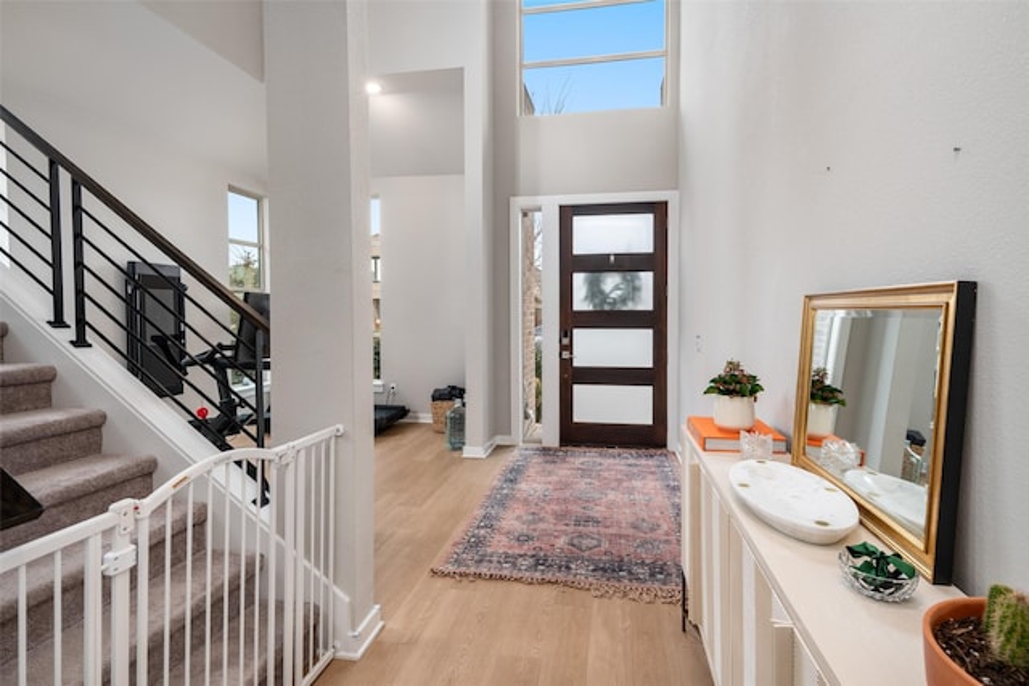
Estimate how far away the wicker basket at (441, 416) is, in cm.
504.3
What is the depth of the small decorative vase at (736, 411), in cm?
168.5
